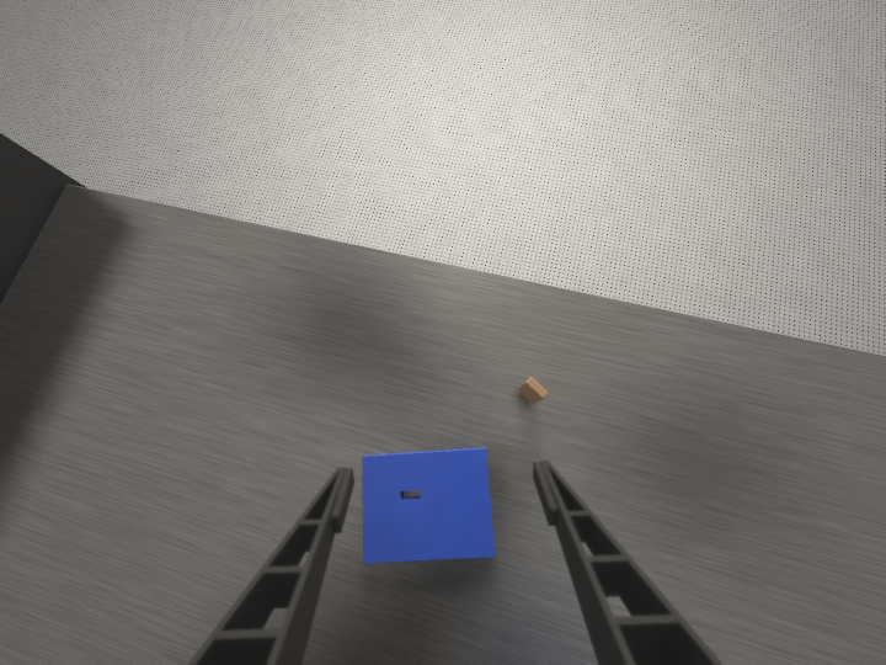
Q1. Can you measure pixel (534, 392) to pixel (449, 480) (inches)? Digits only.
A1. 4.1

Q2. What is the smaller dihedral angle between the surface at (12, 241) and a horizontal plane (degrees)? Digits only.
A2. 90

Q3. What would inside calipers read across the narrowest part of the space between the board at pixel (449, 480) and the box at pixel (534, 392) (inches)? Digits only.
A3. 2.2

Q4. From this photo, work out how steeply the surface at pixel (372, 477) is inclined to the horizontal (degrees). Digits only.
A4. 0

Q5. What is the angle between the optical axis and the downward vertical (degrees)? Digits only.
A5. 16

